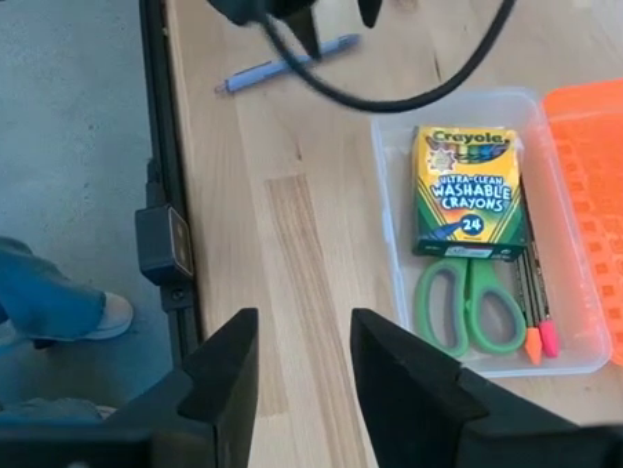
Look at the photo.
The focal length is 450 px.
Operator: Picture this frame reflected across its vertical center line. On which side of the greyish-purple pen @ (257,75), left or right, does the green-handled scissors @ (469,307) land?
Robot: left
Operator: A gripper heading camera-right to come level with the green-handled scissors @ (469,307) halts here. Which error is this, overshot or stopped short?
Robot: stopped short
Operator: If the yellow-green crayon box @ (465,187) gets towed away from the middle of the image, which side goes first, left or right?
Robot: right
